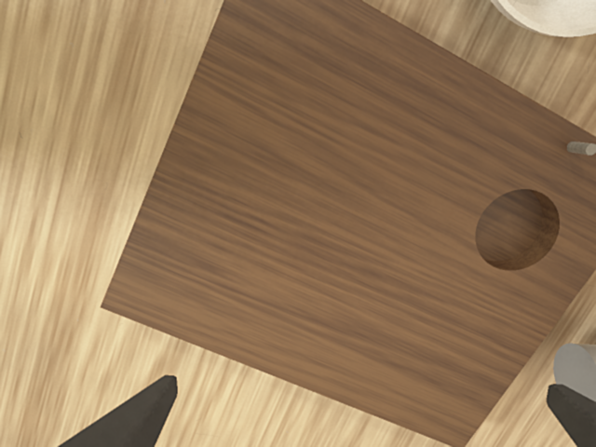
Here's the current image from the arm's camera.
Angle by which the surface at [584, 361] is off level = 90 deg
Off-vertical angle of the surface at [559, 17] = 34 deg
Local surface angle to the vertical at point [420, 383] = 90 deg
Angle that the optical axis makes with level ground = 74 deg
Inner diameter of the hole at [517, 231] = 1.5 inches
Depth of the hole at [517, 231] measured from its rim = 0.5 inches
